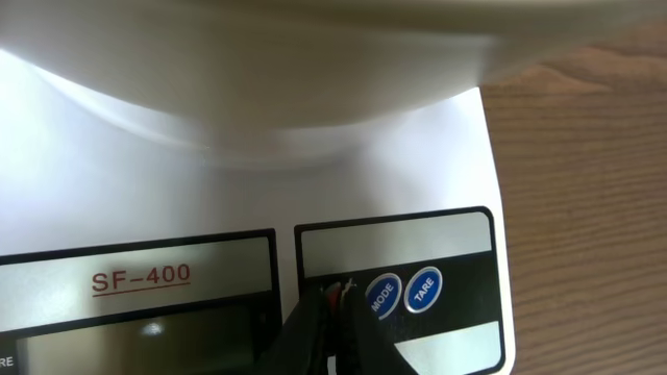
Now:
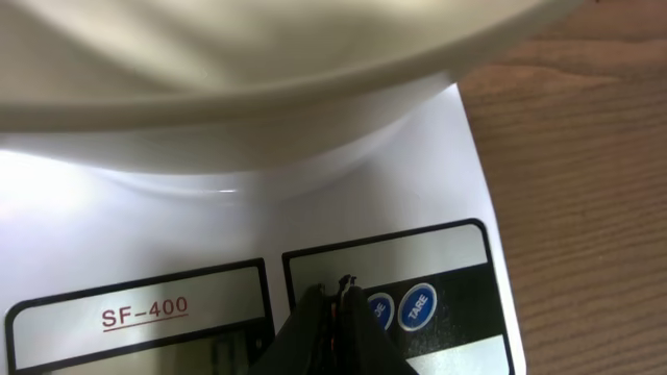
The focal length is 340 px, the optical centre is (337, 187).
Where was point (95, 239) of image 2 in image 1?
[88, 193]
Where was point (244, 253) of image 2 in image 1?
[254, 222]
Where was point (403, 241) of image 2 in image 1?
[413, 223]
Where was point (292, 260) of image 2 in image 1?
[304, 234]
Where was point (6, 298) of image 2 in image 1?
out of view
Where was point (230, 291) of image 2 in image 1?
[237, 261]
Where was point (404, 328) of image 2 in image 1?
[410, 310]
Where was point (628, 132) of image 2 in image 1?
[615, 140]
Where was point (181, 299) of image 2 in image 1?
[184, 266]
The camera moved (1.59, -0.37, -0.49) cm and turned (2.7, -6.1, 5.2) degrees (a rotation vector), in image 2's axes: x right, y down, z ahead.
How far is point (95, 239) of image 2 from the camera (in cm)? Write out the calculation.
In image 1: (88, 193)
Lens distortion: small
Corrected for the turn = (88, 193) rotated by (-2.7, 6.1, -5.2) degrees = (141, 228)
Shift in x = 141 - 95 = 46 px
Pixels from centre = 141 - 337 = -196 px
Depth = (focal length * move right - pixels from centre * move ahead) / shift = (340 * 1.59 - (-196) * (-0.49)) / 46 = (540.6 - 96.04) / 46 = 444.56 / 46 = 9.7 cm
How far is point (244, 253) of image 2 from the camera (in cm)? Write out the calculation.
In image 1: (254, 222)
Lens distortion: small
Corrected for the turn = (254, 222) rotated by (-2.7, 6.1, -5.2) degrees = (295, 243)
Shift in x = 295 - 244 = 51 px
Pixels from centre = 295 - 337 = -42 px
Depth = (focal length * move right - pixels from centre * move ahead) / shift = (340 * 1.59 - (-42) * (-0.49)) / 51 = (540.6 - 20.58) / 51 = 520.02 / 51 = 10.2 cm
